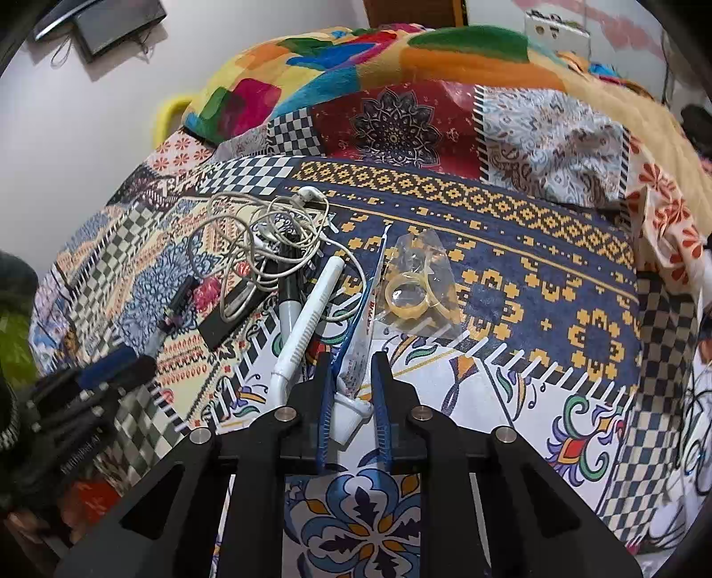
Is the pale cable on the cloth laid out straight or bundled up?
It is bundled up in a loose tangle of loops.
Need the closer of point (196, 91) and the toothpaste tube near (356, 356) to the camera.
The toothpaste tube near (356, 356) is closer.
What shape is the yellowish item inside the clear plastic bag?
Round, like a ring
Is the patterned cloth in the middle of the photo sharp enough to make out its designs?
Yes, its designs can be made out clearly.
Tell me how far into the scene the spot near (307, 320) sits, measured from the camera.
Roughly 12.8 centimetres from the viewpoint.
Depth reading at point (294, 291)?
Roughly 14.3 centimetres.
If you measured straight from the spot near (307, 320) to the toothpaste tube near (356, 356) with a ruler, what would you get?
It's about 2.9 centimetres.
